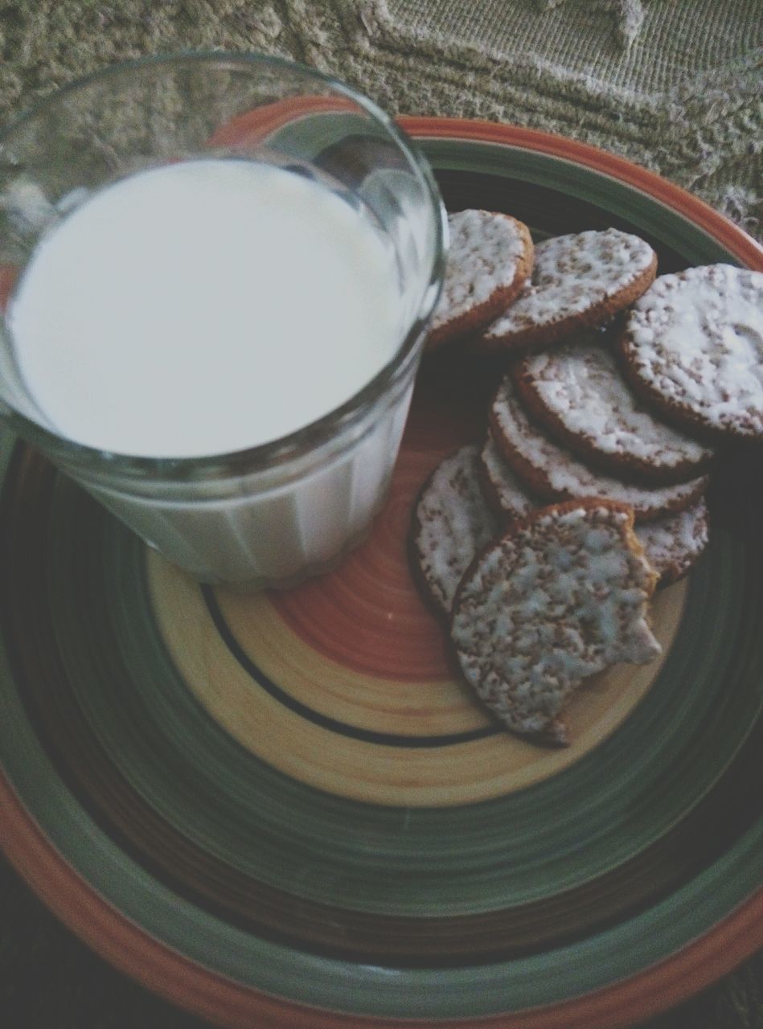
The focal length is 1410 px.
Question: What's the range from the camera to the bitten cookie at (x=552, y=611)?
(A) 61.2 centimeters (B) 34.2 centimeters (C) 109.7 centimeters
Answer: (B)

Question: Estimate depth: the surface at (x=438, y=837).
(A) 60.1 centimeters (B) 33.3 centimeters
Answer: (B)

Question: How far back from the lens is the surface at (x=372, y=604)?
(A) 36.4 centimeters (B) 17.5 centimeters (C) 8.4 centimeters
Answer: (A)

Question: Camera-to-surface at (x=514, y=469) range?
(A) 82.4 centimeters (B) 35.7 centimeters (C) 54.2 centimeters (D) 125.2 centimeters
Answer: (B)

Question: At what distance from the camera does the surface at (x=743, y=510) appear?
(A) 36.4 centimeters (B) 51.1 centimeters
Answer: (A)

